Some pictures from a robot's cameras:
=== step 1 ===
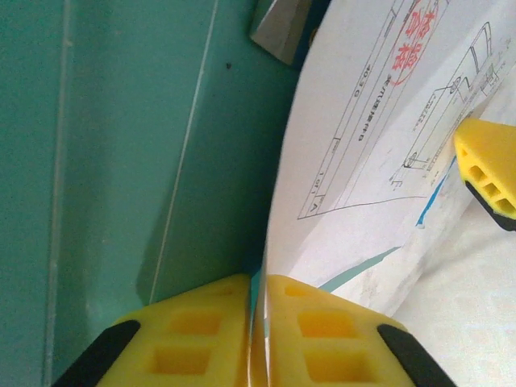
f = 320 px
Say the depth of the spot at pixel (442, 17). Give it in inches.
3.8 inches
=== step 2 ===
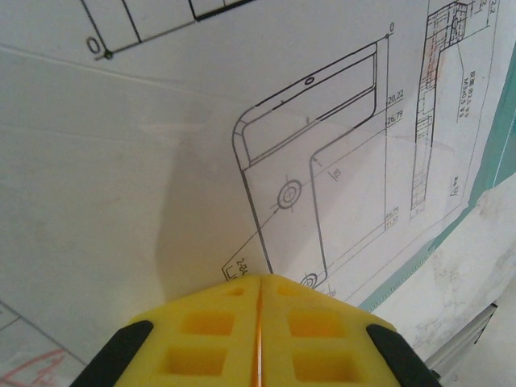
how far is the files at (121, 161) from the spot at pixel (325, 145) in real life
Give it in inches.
2.1 inches
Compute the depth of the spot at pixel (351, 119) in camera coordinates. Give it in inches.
3.5 inches
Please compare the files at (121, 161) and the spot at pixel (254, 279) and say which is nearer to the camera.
the files at (121, 161)
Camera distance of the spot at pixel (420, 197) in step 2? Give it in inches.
5.4 inches
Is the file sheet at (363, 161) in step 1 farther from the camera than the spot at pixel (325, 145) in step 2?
yes
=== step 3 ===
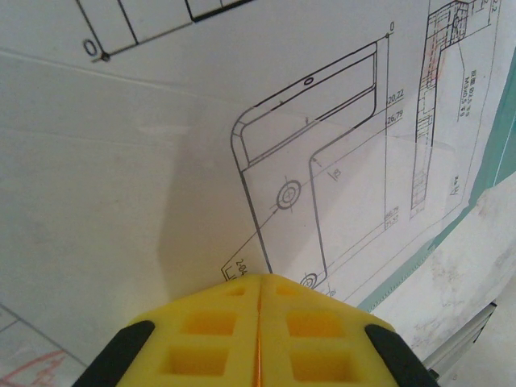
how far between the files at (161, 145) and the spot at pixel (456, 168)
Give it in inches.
5.6 inches
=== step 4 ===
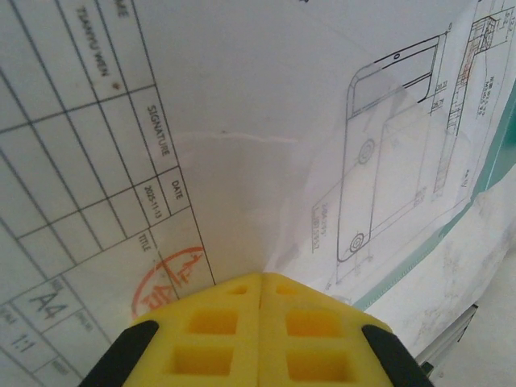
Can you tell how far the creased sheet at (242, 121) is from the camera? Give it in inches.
2.7 inches
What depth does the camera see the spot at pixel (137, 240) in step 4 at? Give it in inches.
2.6 inches
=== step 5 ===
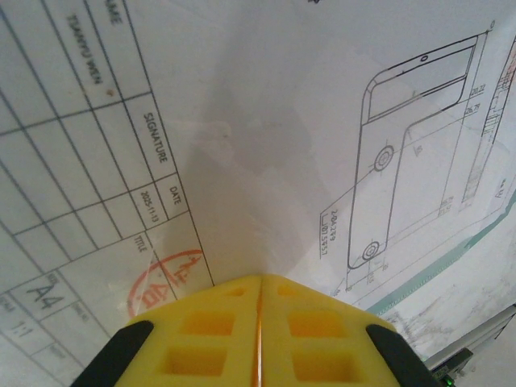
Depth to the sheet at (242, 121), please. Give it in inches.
2.7 inches
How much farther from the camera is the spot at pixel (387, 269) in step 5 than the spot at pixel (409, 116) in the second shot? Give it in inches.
1.5 inches
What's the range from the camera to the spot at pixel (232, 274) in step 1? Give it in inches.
3.5 inches
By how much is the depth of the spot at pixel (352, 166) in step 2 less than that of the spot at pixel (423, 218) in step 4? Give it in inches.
2.6 inches
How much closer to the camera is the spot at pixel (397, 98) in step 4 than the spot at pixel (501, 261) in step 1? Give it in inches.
15.1 inches
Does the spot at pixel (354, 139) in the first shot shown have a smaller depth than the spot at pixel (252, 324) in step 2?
no
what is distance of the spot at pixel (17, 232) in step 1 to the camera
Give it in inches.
1.7 inches
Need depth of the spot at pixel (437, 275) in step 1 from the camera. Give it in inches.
21.3 inches
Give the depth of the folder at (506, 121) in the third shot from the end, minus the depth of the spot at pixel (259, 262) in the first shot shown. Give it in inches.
2.5 inches
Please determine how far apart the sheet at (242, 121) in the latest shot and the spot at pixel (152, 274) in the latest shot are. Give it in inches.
1.6 inches
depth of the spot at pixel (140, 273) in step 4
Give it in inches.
2.7 inches
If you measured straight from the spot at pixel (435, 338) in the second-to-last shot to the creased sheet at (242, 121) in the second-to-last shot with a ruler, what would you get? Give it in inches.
17.4 inches
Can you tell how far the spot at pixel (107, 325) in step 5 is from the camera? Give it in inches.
3.1 inches
